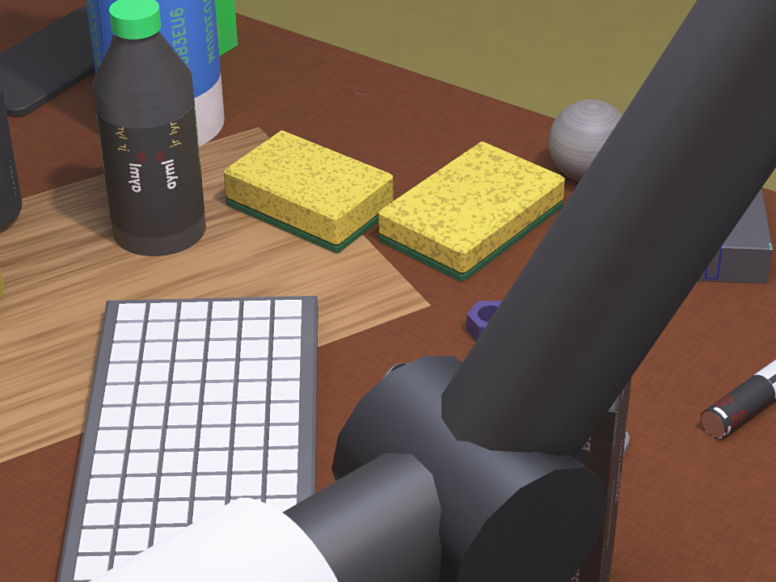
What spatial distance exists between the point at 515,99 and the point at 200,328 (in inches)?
69.34

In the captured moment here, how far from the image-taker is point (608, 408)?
517 mm

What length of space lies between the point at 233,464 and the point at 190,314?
0.447 ft

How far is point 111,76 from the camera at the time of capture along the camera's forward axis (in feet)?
3.333

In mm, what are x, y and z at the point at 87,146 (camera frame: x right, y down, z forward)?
(-214, -103, 1189)

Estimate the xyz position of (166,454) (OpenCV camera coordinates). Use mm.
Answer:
(-121, 89, 910)

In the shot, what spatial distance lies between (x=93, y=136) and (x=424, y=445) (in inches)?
28.89

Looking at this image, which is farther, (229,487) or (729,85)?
(229,487)

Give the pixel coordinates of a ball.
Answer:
(580,135)

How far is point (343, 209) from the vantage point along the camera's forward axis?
1072mm

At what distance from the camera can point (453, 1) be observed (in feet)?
9.719

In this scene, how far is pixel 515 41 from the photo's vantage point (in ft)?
9.335

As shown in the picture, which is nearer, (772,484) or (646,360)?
(772,484)

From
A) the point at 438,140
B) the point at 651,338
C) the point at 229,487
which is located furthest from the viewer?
the point at 438,140

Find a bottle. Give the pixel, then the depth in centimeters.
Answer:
[148, 136], 102.7 centimeters

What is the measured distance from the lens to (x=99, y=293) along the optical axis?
105.2 cm

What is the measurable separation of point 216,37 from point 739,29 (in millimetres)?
737

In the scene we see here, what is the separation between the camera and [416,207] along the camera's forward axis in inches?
42.59

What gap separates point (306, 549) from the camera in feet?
1.566
